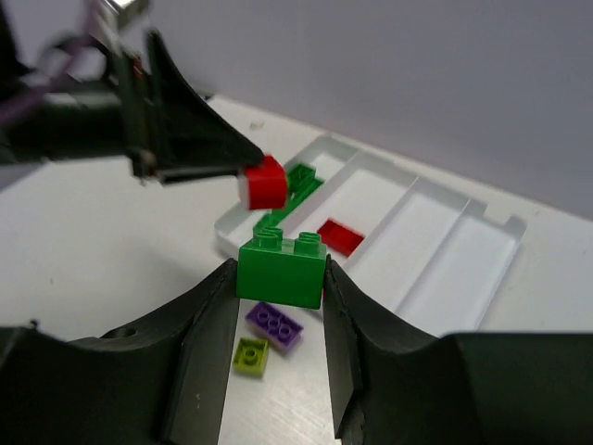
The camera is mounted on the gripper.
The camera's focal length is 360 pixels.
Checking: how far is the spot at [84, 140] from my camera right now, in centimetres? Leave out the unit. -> 25.4
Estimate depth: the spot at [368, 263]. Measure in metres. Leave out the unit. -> 0.481
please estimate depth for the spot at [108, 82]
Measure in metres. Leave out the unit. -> 0.253
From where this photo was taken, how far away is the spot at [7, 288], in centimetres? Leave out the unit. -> 48.6
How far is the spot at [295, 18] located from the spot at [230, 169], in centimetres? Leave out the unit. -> 41.3
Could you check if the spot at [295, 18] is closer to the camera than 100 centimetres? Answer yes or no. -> Yes
